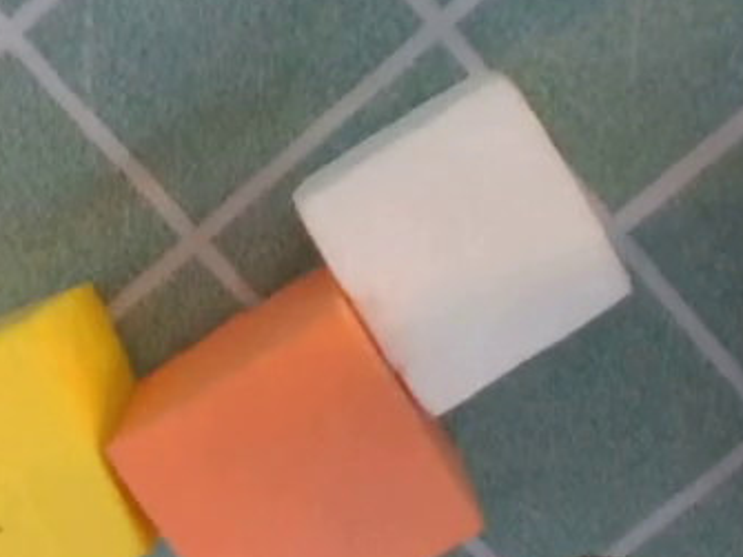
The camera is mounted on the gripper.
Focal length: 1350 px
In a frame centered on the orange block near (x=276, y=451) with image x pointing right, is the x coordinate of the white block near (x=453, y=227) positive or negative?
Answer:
positive
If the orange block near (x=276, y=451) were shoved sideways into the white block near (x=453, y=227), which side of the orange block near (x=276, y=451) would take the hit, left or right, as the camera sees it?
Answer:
right
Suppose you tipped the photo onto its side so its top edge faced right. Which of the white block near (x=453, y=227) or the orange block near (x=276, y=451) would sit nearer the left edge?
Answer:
the orange block
